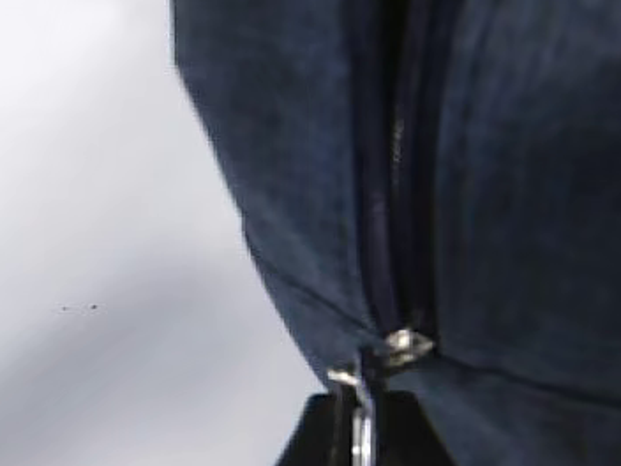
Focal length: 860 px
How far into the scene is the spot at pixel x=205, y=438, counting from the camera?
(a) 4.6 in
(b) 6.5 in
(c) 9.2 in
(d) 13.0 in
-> c
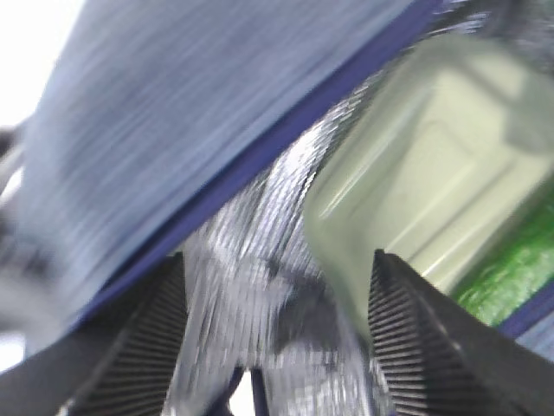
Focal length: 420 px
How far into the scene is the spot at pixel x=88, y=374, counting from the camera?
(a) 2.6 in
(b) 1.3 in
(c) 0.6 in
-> a
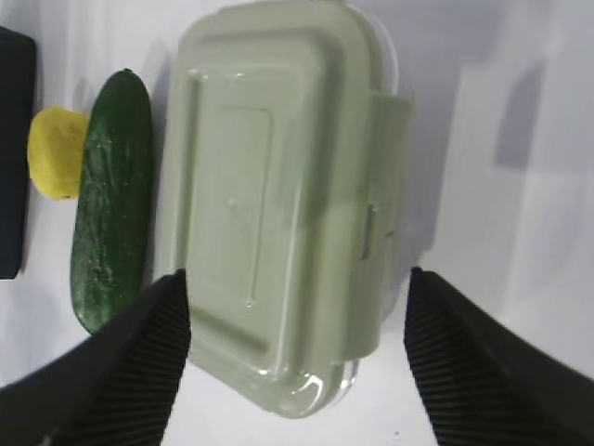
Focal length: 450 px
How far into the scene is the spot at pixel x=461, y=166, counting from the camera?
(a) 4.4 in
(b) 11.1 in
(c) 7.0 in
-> c
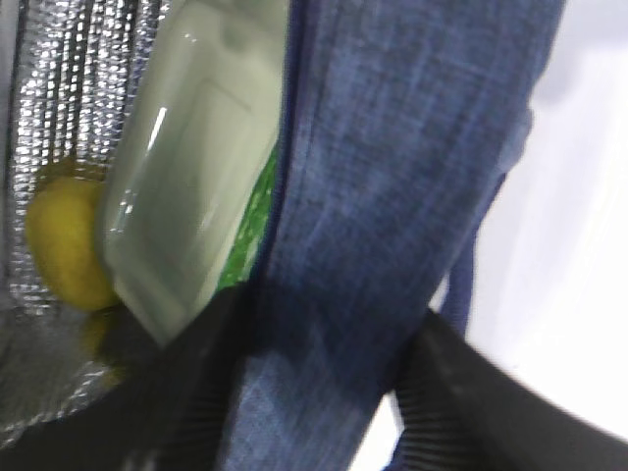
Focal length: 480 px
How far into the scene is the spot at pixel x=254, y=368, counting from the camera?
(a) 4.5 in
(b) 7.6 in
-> a
